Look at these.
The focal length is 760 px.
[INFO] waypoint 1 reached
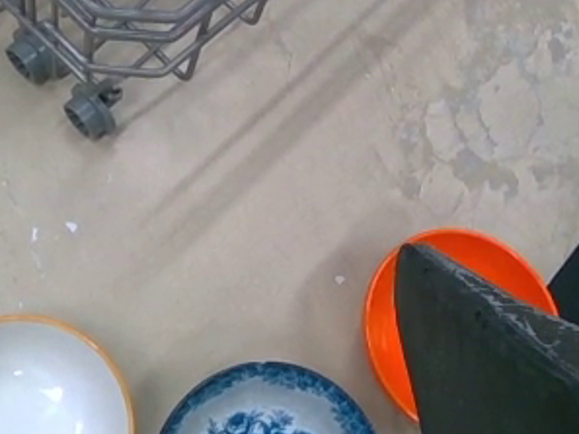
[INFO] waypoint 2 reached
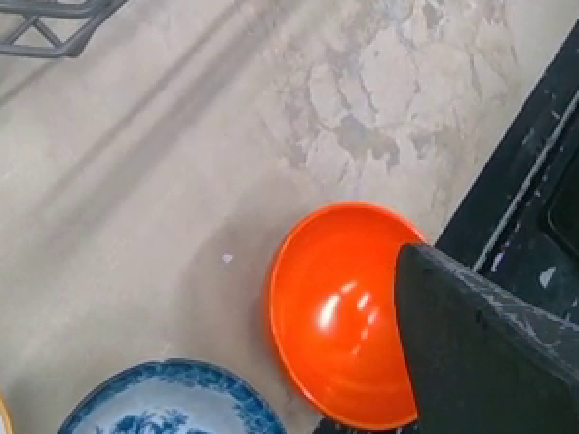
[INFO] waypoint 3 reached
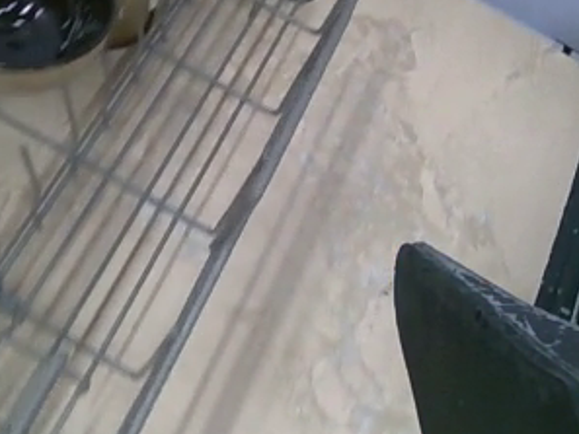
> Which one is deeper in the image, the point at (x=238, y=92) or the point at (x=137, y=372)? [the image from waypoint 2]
the point at (x=238, y=92)
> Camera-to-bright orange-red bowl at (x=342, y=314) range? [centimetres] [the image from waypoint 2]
42.7 centimetres
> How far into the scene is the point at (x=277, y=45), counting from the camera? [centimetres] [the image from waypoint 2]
48.0 centimetres
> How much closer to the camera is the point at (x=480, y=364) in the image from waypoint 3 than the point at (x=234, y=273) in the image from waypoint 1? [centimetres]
35.1 centimetres
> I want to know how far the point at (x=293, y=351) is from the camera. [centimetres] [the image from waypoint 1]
45.6 centimetres
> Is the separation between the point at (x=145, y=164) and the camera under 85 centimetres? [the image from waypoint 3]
yes
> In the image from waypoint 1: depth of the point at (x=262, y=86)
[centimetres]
50.0 centimetres
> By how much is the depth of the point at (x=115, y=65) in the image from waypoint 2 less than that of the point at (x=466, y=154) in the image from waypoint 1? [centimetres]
10.2 centimetres
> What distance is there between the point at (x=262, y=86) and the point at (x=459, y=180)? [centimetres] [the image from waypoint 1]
14.4 centimetres
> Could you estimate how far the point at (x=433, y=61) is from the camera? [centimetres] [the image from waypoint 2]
54.1 centimetres
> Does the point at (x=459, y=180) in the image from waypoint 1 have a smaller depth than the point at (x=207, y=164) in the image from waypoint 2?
no
